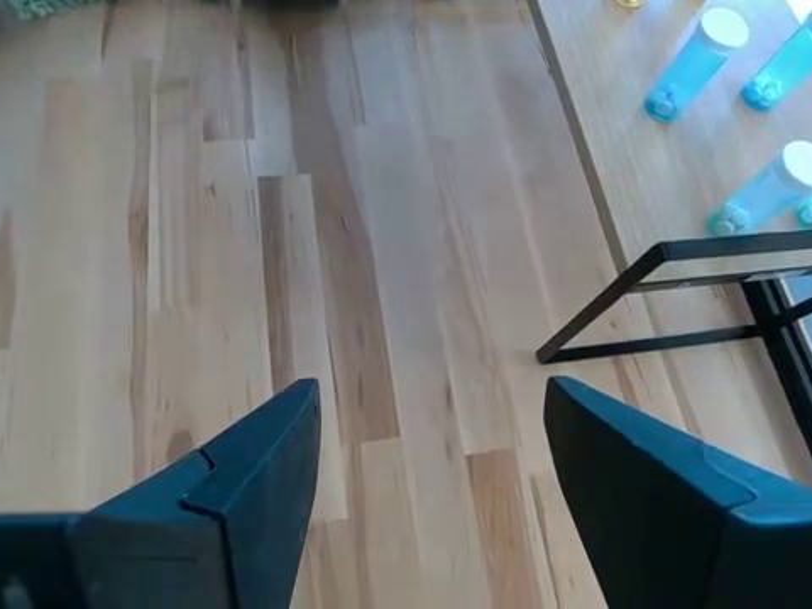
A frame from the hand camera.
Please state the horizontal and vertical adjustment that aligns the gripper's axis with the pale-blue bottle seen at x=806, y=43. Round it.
You'd move 9 inches right and 3 inches up.
